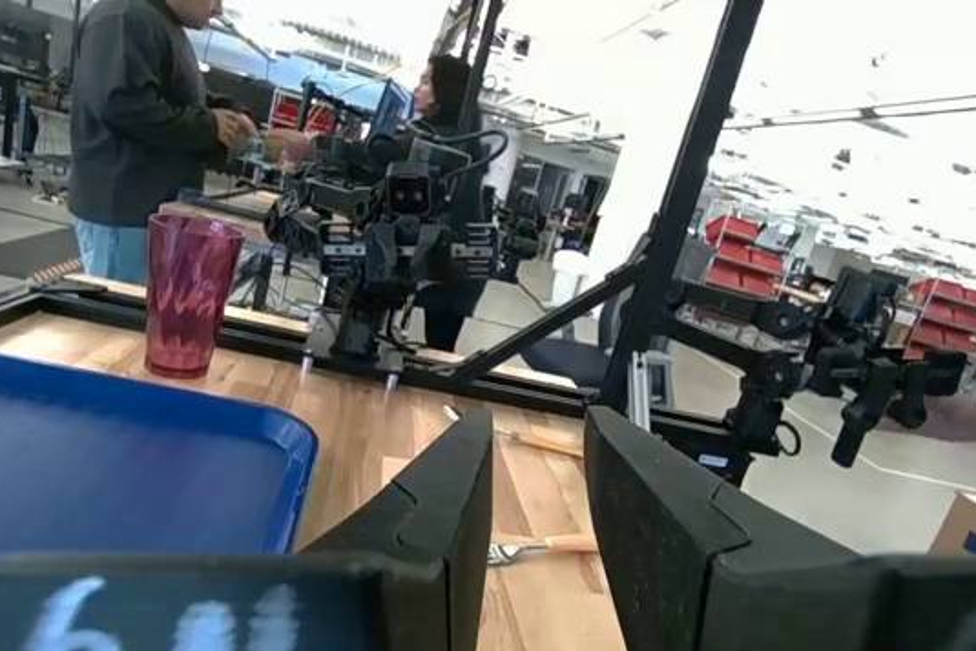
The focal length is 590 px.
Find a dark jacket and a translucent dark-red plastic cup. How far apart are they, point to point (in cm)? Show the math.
Dark jacket: at (145, 135), depth ≈ 143.8 cm
Translucent dark-red plastic cup: at (197, 245), depth ≈ 59.0 cm
Gap in the image plane ≈ 68.3 cm
Depth gap = 143.8 - 59.0 = 84.8 cm
Total distance = sqrt(gap in the image plane^2 + depth gap^2) = sqrt(68.3^2 + 84.8^2) = 108.9 cm
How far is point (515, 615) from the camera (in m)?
0.406
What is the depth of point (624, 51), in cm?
467.8
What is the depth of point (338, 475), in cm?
52.2
